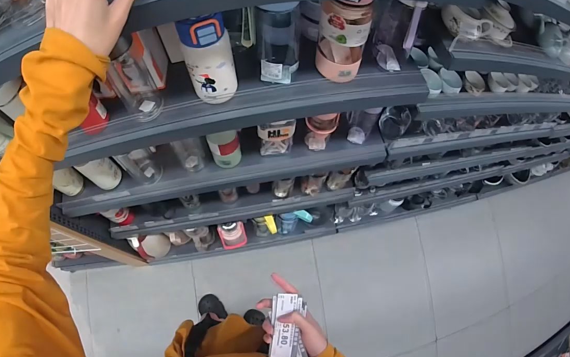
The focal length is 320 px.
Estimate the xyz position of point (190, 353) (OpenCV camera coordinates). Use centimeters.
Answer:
(-15.9, 32.2, 50.4)

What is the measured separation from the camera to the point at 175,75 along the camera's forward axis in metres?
0.54

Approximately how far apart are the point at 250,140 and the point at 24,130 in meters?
0.59

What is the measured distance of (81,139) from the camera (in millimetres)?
477

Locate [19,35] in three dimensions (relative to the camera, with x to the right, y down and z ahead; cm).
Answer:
(-30.6, -19.0, 25.8)

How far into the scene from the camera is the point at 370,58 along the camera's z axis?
1.881 ft

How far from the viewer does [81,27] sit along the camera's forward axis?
0.20m

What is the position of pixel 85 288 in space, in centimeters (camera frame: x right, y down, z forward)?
(-101.5, 57.7, 134.6)

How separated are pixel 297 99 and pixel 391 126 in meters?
0.38

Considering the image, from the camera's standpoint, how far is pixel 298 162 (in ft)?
2.76

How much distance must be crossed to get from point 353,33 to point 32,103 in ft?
1.39

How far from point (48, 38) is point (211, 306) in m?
1.41

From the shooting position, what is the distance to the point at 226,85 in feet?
1.60

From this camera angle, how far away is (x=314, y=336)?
16.64 inches

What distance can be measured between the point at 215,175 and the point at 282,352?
512 mm

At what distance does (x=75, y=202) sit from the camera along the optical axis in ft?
2.32

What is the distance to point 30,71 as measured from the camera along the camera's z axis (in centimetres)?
19.9
